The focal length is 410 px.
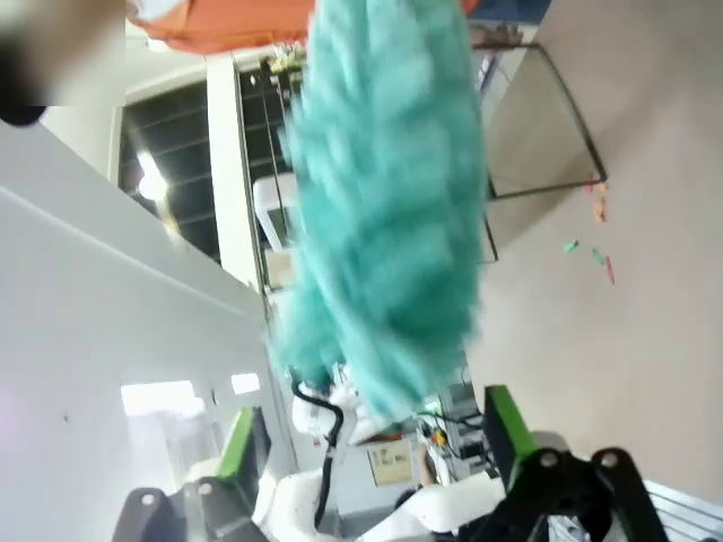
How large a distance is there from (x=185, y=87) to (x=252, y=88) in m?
1.069

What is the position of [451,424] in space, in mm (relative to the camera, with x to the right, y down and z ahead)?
(506, 827, 2181)

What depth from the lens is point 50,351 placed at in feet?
5.217

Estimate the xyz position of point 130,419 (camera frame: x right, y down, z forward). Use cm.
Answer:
(-142.8, 86.5, 211.8)

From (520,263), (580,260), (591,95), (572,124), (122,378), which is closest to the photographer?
(591,95)

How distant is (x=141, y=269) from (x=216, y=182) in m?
3.101

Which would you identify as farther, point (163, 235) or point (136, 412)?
point (163, 235)

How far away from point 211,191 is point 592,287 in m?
5.793

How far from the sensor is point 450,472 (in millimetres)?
2207

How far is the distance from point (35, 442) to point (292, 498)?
1.368m

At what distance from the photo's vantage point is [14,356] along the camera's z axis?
1329 millimetres

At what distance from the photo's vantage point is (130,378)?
2.262 meters

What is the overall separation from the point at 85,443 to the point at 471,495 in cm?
190.2

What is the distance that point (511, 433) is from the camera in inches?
4.12

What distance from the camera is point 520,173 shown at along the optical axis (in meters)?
0.608

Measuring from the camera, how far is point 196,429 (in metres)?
2.952

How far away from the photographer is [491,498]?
2.763ft

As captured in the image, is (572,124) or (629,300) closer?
(629,300)

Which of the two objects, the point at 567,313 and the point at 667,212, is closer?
the point at 667,212

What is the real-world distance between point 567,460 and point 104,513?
2342 mm

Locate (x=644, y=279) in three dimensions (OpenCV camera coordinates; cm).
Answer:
(30.4, 0.1, 36.5)

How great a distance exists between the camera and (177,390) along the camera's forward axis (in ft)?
9.406

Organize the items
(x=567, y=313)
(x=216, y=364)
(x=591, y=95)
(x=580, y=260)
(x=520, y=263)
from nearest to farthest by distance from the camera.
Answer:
(x=591, y=95)
(x=580, y=260)
(x=567, y=313)
(x=520, y=263)
(x=216, y=364)
